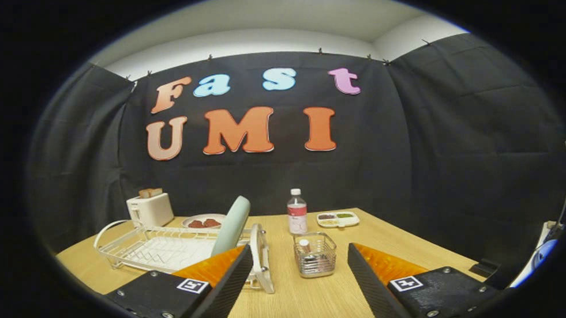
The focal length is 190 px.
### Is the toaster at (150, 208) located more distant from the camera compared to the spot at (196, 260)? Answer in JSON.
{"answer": true}

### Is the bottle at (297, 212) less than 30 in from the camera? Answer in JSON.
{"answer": true}

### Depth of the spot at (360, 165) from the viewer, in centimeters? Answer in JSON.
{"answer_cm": 86.4}

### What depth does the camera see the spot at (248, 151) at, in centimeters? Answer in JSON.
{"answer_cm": 84.2}

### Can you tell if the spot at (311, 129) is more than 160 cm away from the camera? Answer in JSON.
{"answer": false}

